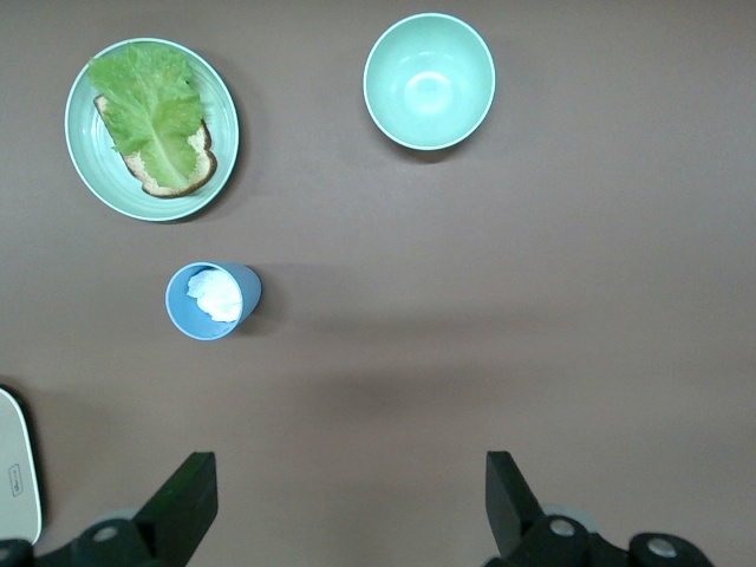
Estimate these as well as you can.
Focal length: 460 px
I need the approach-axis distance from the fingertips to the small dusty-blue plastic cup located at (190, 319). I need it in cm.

34.1 centimetres

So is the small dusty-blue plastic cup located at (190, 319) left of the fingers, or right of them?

left

